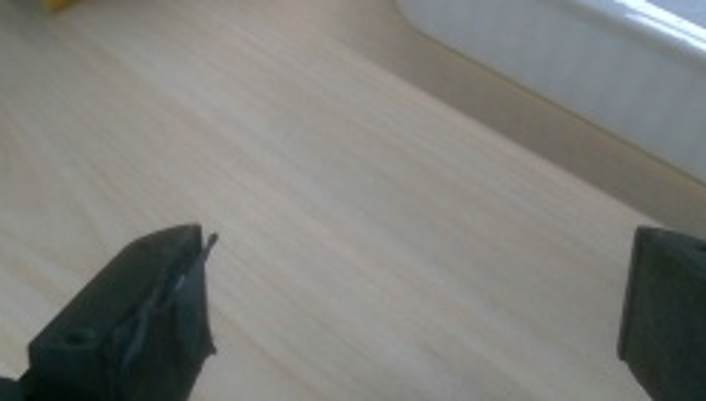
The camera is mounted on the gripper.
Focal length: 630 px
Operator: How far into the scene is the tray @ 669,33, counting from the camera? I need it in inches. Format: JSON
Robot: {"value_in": 5.2}
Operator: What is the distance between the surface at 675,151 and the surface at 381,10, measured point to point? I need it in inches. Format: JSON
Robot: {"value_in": 3.8}
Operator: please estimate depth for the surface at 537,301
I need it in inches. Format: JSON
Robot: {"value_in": 5.7}
